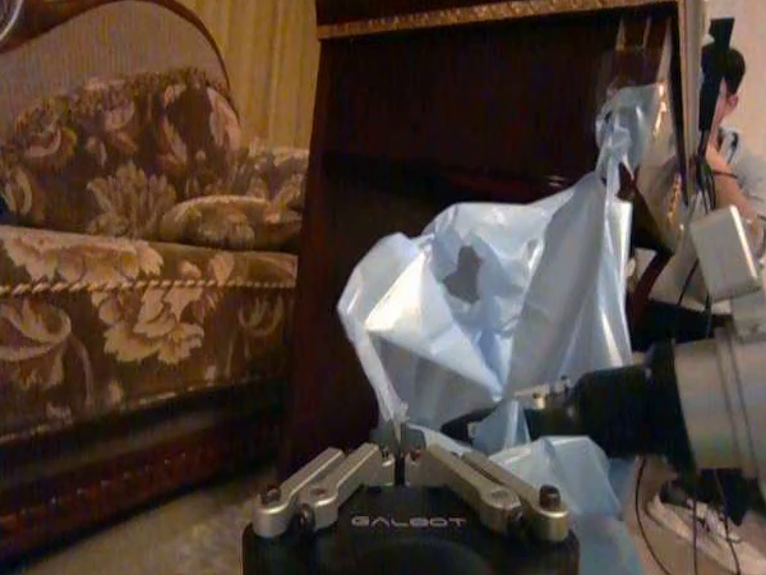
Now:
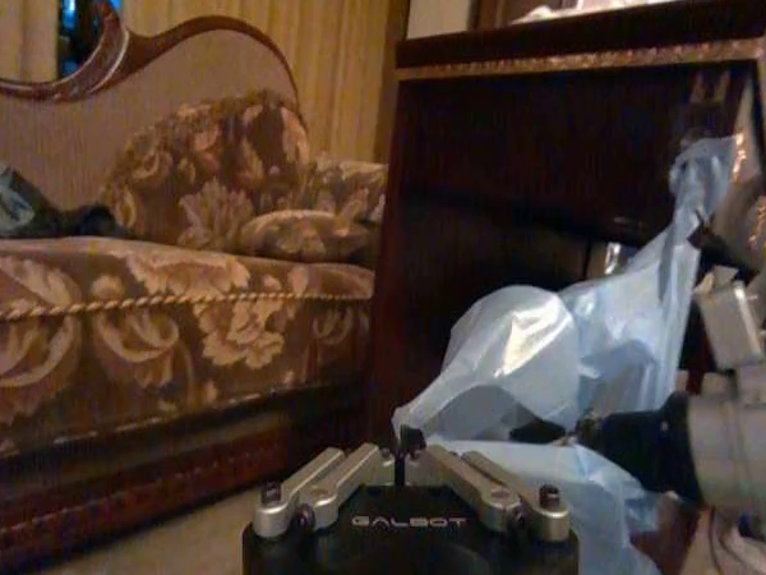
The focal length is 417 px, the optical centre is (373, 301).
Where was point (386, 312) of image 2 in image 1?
[311, 293]
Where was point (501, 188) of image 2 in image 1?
[428, 152]
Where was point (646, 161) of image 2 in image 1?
[573, 116]
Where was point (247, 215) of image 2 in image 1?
[169, 202]
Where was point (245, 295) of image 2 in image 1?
[157, 283]
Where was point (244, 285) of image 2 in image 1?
[156, 272]
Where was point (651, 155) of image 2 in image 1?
[578, 109]
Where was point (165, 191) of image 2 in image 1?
[68, 173]
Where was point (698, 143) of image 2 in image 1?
[623, 92]
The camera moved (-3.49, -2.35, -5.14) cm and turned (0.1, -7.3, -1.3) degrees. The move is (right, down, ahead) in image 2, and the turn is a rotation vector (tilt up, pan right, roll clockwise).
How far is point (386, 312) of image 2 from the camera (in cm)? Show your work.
In image 1: (311, 293)
Lens distortion: small
With the camera's turn undone = (311, 293) rotated by (-0.1, 7.3, 1.3) degrees = (365, 293)
Shift in x = 365 − 386 = -21 px
Pixels from centre = 365 − 373 = -8 px
Depth = (focal length × move right − pixels from centre × move ahead) / shift = (417 × (-3.49) − (-8) × (-5.14)) / (-21) = (-1455.33 − 41.12) / (-21) = -1496.45 / (-21) = 71.3 cm
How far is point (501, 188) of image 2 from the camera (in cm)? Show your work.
In image 1: (428, 152)
Lens distortion: small, but non-square pixels can throw off triangulation
Estimated depth ≈ 56.9 cm
